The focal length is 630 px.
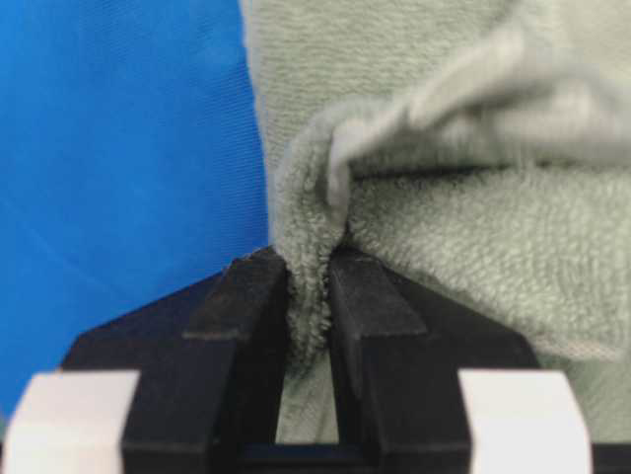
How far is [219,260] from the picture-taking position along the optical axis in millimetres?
272

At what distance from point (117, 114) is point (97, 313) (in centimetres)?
10.9

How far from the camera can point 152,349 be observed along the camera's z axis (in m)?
0.092

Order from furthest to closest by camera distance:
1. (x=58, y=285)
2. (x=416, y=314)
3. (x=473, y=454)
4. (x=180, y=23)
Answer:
1. (x=58, y=285)
2. (x=180, y=23)
3. (x=416, y=314)
4. (x=473, y=454)

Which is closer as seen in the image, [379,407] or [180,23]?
[379,407]

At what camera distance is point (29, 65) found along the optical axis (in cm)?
28.0

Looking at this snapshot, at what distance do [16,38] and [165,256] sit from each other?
11.7cm

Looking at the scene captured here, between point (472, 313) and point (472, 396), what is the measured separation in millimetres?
25

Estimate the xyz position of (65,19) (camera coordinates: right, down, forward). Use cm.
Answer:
(-10.0, -9.0, 26.2)

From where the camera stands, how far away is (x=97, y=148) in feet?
0.921

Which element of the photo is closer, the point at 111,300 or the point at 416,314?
the point at 416,314

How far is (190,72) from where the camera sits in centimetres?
24.4

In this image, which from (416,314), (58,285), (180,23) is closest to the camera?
(416,314)

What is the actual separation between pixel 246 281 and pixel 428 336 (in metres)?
0.042

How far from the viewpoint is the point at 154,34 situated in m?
0.245

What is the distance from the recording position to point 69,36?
26.5cm

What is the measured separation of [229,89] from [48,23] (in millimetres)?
92

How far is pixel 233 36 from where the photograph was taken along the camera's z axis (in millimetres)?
229

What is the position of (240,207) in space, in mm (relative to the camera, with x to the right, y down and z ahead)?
(-26, -10, 257)

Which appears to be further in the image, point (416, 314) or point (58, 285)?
point (58, 285)

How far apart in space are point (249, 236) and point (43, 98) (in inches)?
4.58

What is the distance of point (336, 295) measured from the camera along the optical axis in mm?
127

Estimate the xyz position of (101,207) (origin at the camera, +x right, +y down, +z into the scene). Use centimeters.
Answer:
(-9.5, -1.2, 29.3)
